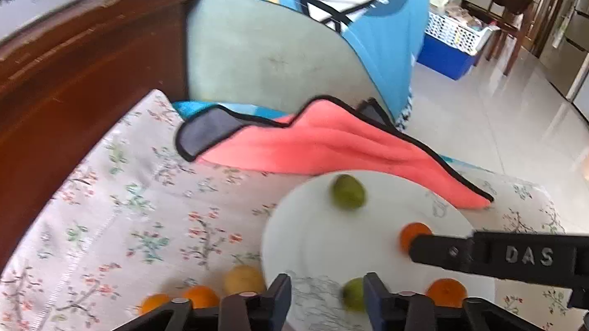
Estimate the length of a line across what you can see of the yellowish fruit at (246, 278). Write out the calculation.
Physical size ≈ 2.9 cm
Opposite edges: (223, 280), (263, 278)
Size in the image = √((263 - 223)² + (280 - 278)²) = 40 px
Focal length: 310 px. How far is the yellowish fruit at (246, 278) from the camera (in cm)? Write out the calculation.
Depth = focal length · physical size / size in the image = 310 · 2.9 / 40 = 22.5 cm
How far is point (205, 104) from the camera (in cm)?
38.0
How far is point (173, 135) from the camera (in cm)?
32.6
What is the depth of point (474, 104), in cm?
141.5
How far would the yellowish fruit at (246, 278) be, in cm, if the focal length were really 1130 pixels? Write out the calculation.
Depth = focal length · physical size / size in the image = 1130 · 2.9 / 40 = 81.9 cm
